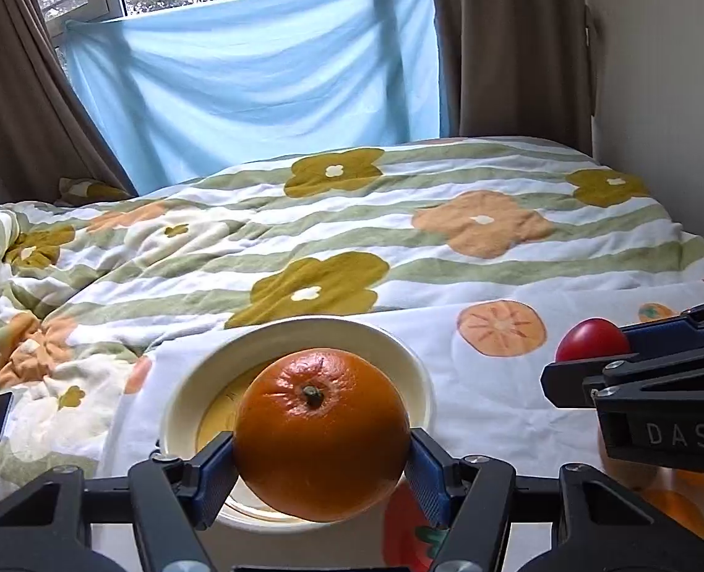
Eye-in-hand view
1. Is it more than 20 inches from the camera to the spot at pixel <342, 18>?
yes
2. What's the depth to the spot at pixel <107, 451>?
Maybe 12.7 inches.
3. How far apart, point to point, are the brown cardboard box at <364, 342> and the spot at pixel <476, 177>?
No brown cardboard box in view, so I can't say.
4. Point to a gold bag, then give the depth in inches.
There isn't a gold bag in this view.
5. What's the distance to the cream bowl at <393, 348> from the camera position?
I'd say 13.9 inches.
